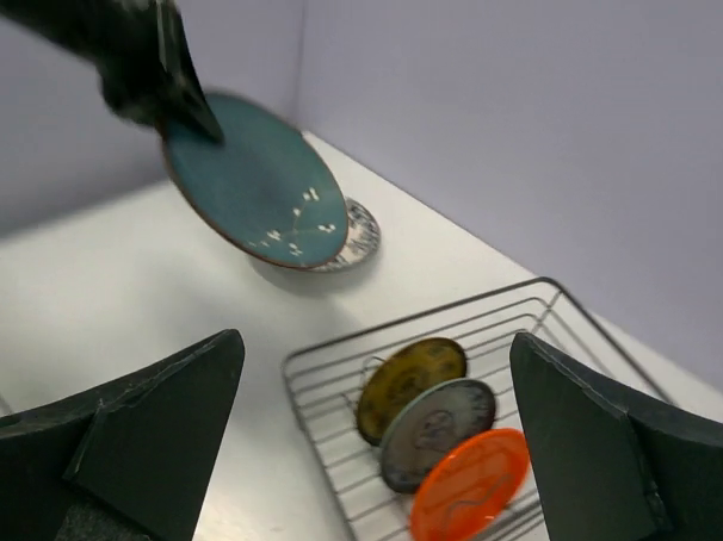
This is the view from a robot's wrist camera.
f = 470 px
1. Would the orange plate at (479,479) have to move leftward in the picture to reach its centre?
yes
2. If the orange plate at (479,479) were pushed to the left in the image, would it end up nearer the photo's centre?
yes
